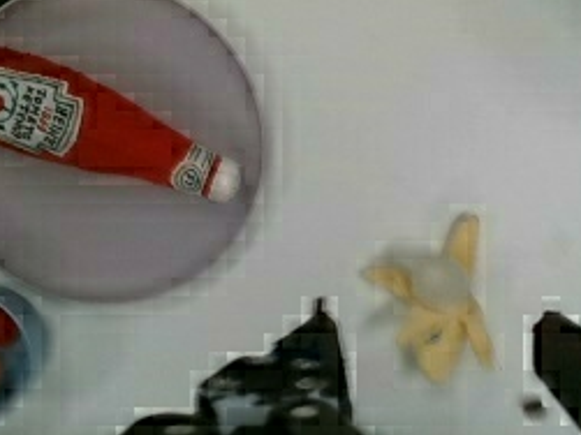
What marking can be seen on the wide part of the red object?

It has a pale label with a dark border and printed lettering.

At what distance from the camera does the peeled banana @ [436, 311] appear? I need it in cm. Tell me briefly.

57.2 cm or so.

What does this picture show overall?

A red ketchup bottle lies on a round greyish plate on a white surface, with a yellow object that looks like a peeled banana, part of a blue bowl, and dark gripper parts at the edge.

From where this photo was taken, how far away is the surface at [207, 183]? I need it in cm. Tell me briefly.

Roughly 54.9 cm.

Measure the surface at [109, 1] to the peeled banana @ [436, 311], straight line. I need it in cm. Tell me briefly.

Close to 36.2 cm.

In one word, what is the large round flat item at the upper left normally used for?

Serving

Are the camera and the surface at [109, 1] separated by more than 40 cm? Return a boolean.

True

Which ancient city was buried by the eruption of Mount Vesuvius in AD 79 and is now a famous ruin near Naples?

Pompeii

